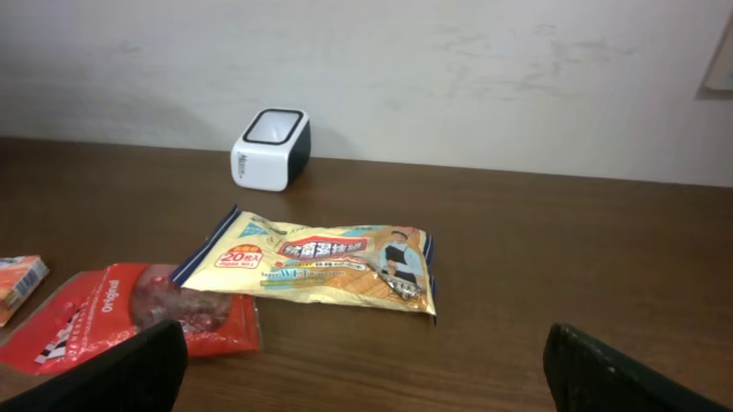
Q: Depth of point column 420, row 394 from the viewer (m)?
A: I'd say 0.268 m.
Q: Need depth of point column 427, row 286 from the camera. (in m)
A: It's roughly 0.331 m from the lens.
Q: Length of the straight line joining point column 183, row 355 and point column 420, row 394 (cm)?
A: Approximately 21.8 cm.
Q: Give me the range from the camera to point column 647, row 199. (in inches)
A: Roughly 20.4 in.
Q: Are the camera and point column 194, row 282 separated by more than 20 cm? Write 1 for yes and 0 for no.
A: 1
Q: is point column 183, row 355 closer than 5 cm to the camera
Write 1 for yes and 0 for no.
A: 0
